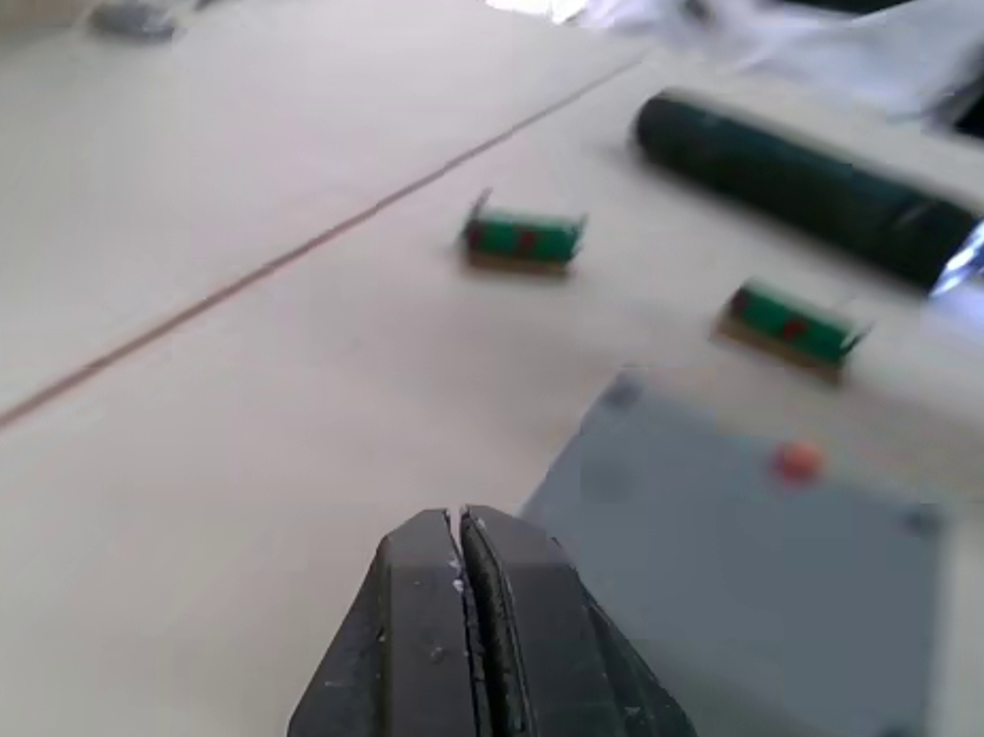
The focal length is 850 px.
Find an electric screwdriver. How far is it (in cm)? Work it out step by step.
Pixel: (823, 192)
Opposite edges: (634, 128), (972, 256)
Size in pixels = √((972 - 634)² + (256 - 128)²) = 361 px
Real size ≈ 16.6 cm
Distance from the camera = focal length · real size / size in pixels = 850 · 16.6 / 361 = 39.1 cm
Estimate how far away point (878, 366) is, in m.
0.327
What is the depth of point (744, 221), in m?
0.409
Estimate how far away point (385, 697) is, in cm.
6.6
